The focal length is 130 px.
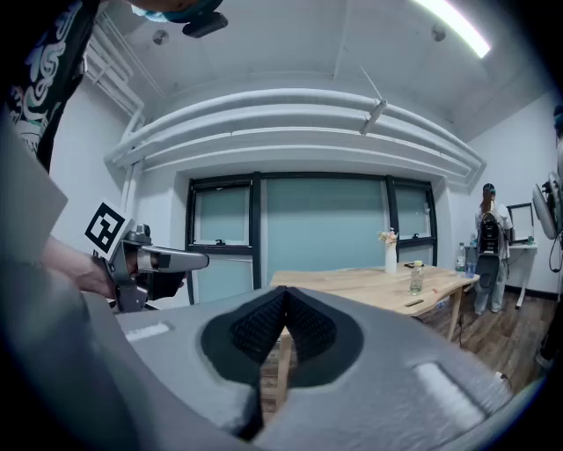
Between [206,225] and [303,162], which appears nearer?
[303,162]

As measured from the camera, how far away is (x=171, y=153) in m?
1.146

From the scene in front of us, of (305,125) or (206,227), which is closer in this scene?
(305,125)

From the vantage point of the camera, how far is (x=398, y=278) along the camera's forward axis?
27.45 inches

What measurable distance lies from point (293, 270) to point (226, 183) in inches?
49.66

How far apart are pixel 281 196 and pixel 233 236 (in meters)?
0.717

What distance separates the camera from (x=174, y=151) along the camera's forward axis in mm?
1136

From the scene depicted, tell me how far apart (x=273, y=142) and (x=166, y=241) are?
1537mm

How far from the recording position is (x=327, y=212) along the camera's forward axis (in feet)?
4.781

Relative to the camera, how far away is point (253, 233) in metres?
1.379

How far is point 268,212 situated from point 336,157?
0.916 metres

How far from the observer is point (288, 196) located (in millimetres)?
1489

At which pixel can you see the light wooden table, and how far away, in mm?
(370, 284), 692 mm

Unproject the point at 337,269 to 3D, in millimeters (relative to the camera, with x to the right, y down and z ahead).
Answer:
(619, 528, 1401)

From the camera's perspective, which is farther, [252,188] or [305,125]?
[252,188]

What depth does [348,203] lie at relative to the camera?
1456mm

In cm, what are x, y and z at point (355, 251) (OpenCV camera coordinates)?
(84.5, 33.6, 140.8)

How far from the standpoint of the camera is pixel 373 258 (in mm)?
1391
